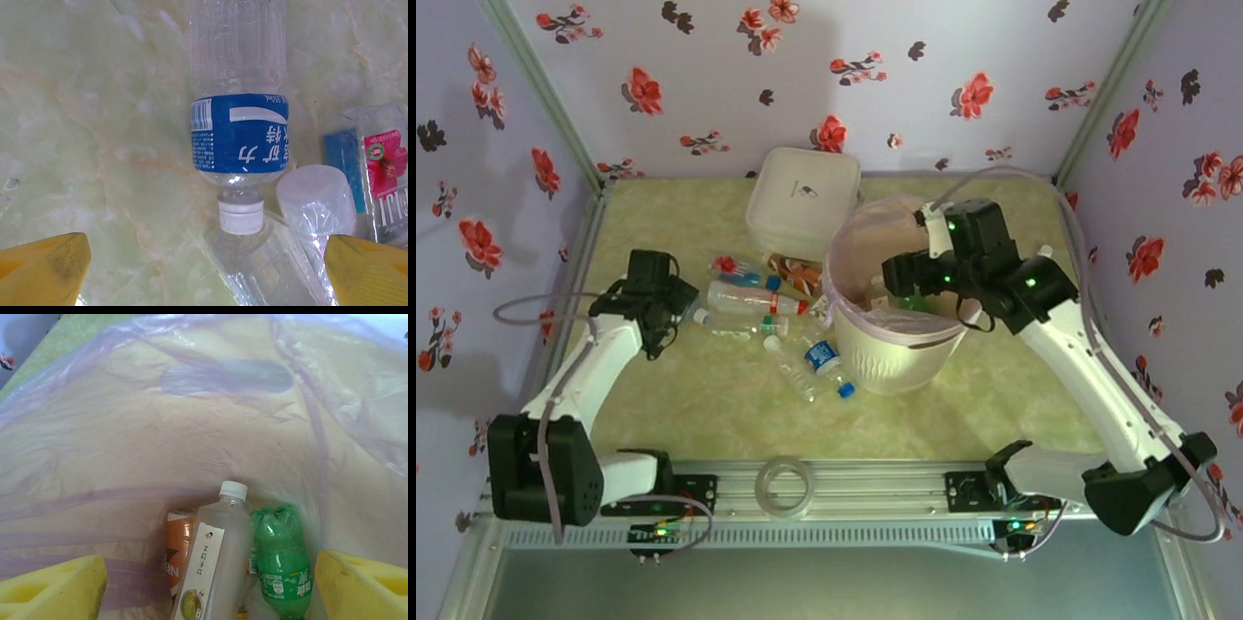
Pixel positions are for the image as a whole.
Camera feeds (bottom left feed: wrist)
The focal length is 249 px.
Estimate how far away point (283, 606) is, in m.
0.28
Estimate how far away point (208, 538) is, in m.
0.26
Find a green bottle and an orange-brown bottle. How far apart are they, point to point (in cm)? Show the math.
Green bottle: at (280, 562), depth ≈ 27.7 cm
Orange-brown bottle: at (177, 537), depth ≈ 30.1 cm
Offset in the image plane ≈ 12.0 cm
Depth offset = 30.1 − 27.7 = 2.4 cm
Distance = √(offset in the image plane² + depth offset²) = √(12.0² + 2.4²) = 12.2 cm
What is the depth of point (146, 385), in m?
0.17
